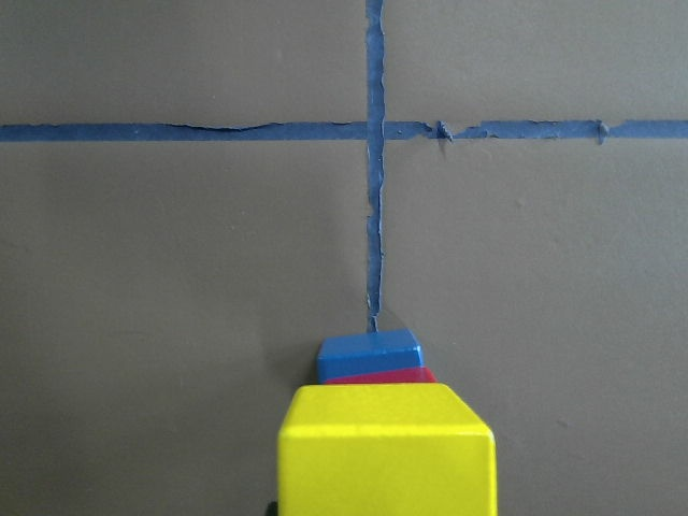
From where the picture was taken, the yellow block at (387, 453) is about 4.8 inches away.
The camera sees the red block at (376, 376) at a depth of 9.0 inches.
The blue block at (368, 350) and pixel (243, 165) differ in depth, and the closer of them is the blue block at (368, 350).
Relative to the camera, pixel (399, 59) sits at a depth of 11.1 inches.
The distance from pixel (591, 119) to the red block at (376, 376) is 7.4 inches.
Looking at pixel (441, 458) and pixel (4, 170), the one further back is pixel (4, 170).
